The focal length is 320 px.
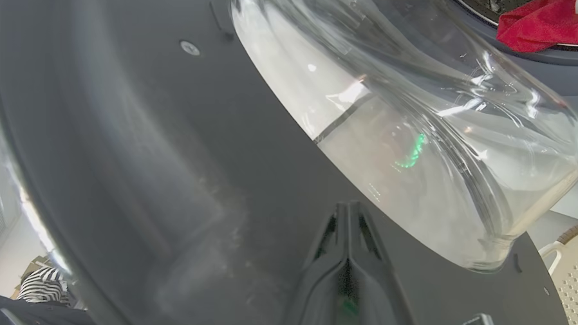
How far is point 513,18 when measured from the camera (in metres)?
0.349

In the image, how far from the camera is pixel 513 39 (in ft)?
1.147

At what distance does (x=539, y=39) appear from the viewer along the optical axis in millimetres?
329

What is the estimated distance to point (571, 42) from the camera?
314 mm
